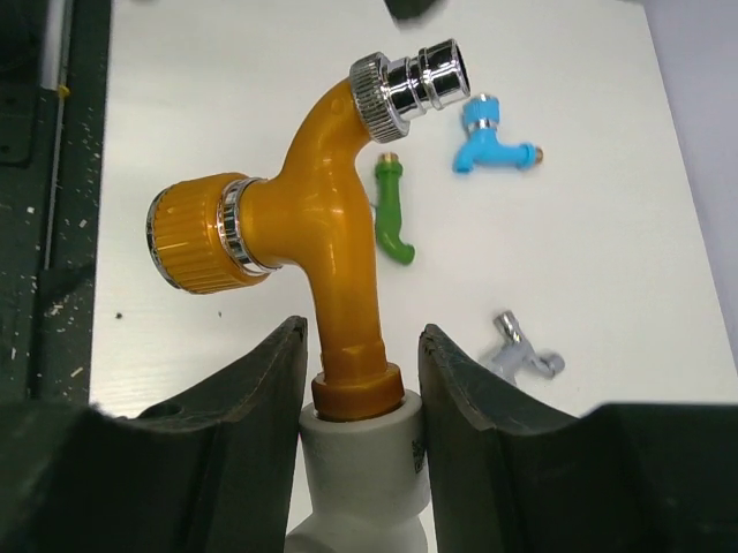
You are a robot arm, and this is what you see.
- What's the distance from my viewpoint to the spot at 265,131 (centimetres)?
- about 41.0 centimetres
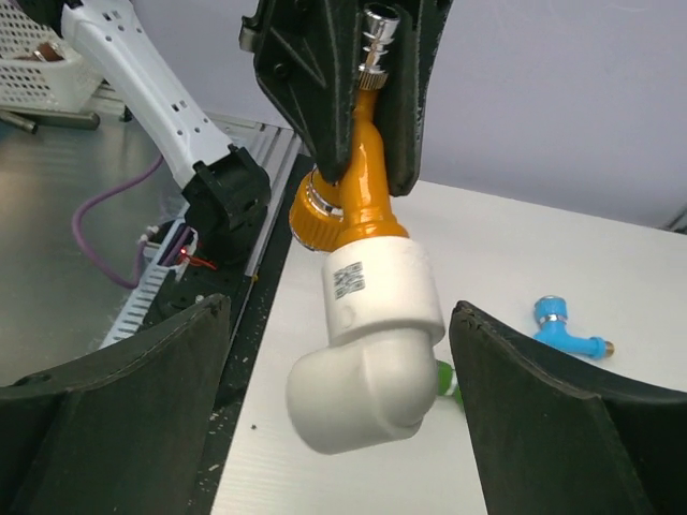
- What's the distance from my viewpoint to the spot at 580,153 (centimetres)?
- about 71.2 centimetres
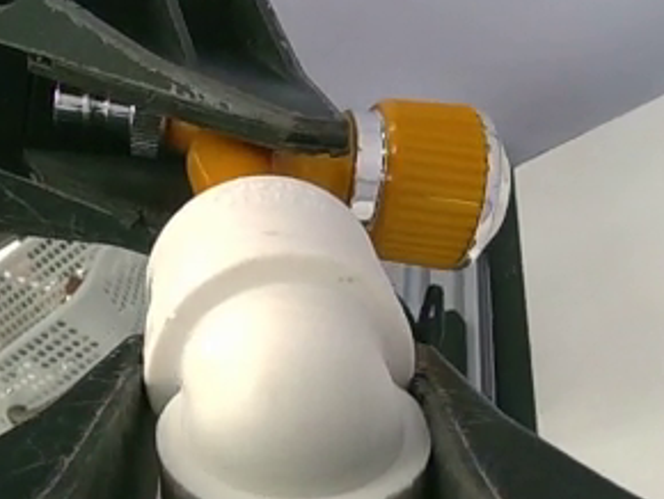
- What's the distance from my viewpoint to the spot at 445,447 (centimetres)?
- about 10.5 centimetres
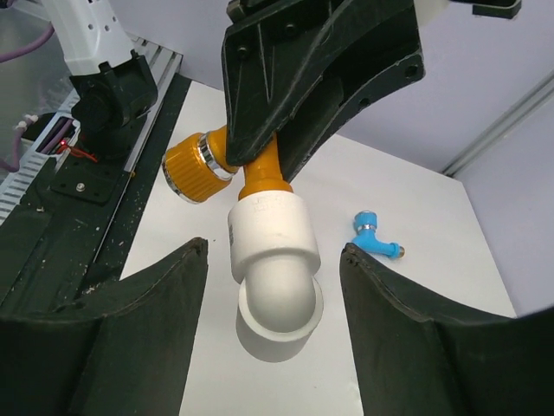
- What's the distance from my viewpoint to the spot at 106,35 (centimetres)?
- about 36.5 centimetres
